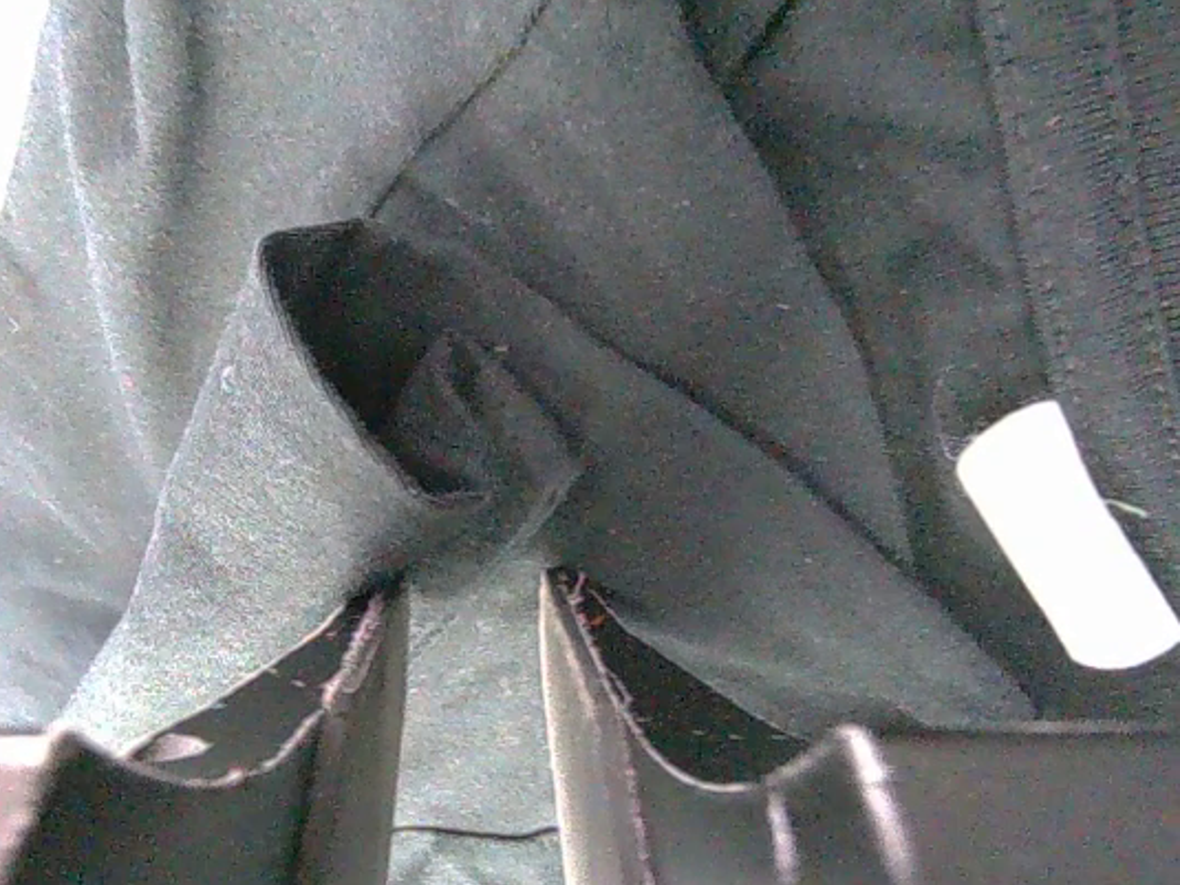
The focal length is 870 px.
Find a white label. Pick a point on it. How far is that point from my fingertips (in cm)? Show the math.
Where the fingertips would meet: pixel (472, 588), depth: about 14.9 cm
White label: pixel (1026, 477), depth: about 9.4 cm
Forward = object depth - fingertip depth = 9.4 - 14.9 = -5.5 cm
Right of the fingertips: about 6.2 cm
Down from the fingertips: about -1.9 cm
Straight-line distance = sqrt(forward^2 + right^2 + down^2) = sqrt((-5.5)^2 + 6.2^2 + (-1.9)^2) = 8.5 cm
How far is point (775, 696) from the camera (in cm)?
12.9
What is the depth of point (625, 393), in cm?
11.6
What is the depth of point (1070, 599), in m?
0.097
